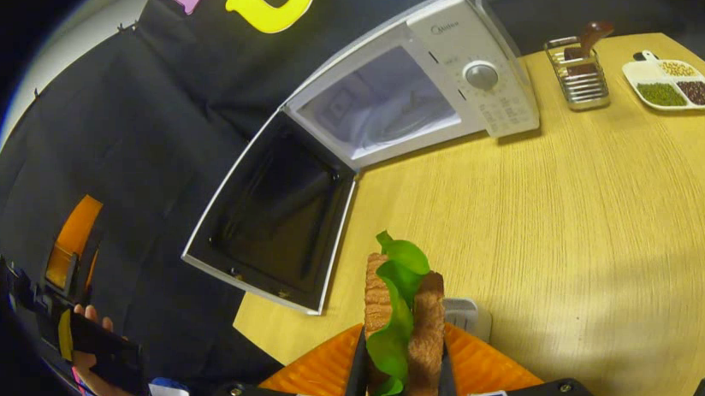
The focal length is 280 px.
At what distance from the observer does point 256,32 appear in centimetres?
68.5

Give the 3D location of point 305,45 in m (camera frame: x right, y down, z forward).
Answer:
(-0.161, -0.509, 0.695)

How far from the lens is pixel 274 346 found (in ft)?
1.452

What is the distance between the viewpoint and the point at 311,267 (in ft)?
1.377

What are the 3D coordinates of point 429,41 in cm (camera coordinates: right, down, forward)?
(8.2, -21.4, 27.0)

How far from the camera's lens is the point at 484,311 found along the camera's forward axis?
0.706 ft

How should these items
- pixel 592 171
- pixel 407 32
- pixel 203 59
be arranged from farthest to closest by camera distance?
pixel 203 59, pixel 407 32, pixel 592 171

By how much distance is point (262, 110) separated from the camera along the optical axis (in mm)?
978

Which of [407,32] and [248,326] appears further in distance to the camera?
[248,326]

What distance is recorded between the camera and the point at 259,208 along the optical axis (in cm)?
39.8

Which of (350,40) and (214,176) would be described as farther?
(214,176)

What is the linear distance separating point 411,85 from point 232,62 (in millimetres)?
731

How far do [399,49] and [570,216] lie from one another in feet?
1.088

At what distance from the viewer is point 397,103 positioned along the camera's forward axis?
48.4cm

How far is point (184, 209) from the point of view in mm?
1002

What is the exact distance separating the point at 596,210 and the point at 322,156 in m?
0.466

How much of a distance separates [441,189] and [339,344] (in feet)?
1.088

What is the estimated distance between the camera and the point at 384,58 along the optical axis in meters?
0.364

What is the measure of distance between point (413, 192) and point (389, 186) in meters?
0.065

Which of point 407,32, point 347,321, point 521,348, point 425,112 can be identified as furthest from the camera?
point 425,112

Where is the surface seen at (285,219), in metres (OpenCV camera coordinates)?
(-0.107, 0.037, 0.426)

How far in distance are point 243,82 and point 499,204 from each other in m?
0.958

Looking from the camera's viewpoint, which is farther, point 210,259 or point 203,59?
point 203,59
